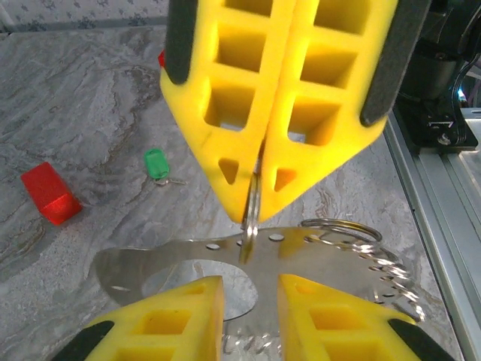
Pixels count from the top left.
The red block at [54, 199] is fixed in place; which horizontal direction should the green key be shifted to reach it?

left

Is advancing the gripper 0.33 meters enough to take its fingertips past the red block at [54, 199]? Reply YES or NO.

YES.

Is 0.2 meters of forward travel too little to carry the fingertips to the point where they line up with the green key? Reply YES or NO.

YES.

